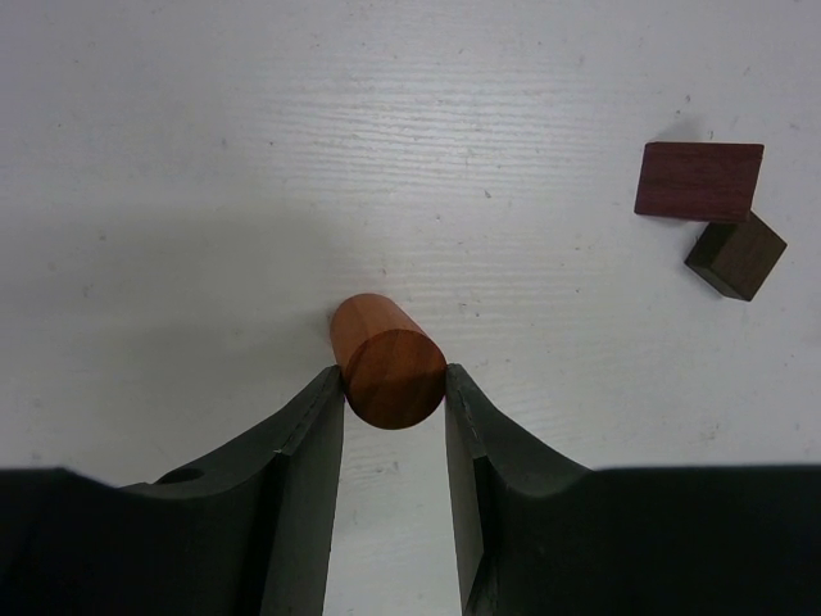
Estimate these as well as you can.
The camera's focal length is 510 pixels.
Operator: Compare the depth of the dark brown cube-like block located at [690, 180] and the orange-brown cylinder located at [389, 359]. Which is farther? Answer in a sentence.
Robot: When the dark brown cube-like block located at [690, 180] and the orange-brown cylinder located at [389, 359] are compared by camera distance, the farther is the dark brown cube-like block.
